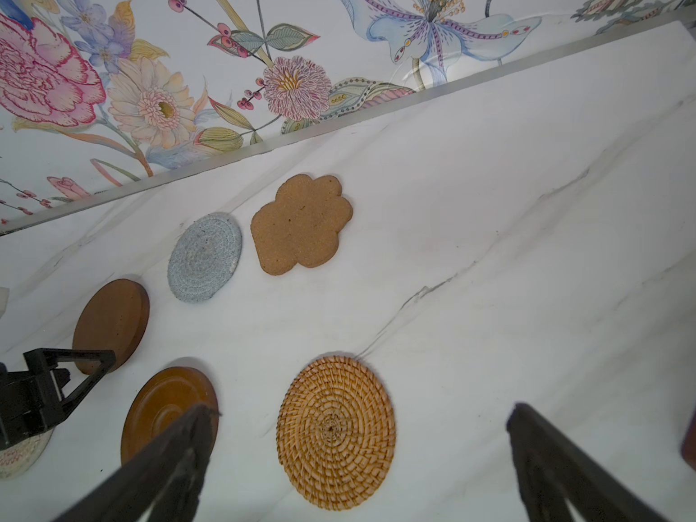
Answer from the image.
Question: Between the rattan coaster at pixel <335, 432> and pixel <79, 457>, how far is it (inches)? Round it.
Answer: 12 in.

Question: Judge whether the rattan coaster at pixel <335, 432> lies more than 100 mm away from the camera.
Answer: Yes.

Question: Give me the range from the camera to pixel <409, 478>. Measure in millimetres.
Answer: 236 mm.

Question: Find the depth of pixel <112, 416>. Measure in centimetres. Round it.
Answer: 35 cm.

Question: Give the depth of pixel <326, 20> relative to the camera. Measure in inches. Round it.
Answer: 13 in.

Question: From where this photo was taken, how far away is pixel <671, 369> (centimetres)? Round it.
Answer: 20 cm.

